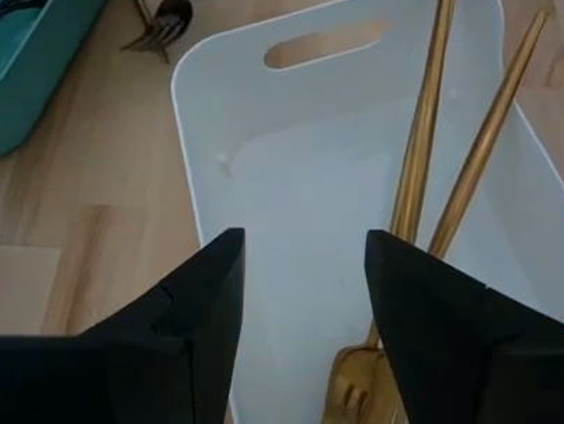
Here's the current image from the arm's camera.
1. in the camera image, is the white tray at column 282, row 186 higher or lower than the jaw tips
higher
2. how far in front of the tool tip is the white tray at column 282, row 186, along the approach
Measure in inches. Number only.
5
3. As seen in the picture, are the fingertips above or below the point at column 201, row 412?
above
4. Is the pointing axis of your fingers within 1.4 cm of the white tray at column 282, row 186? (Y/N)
N
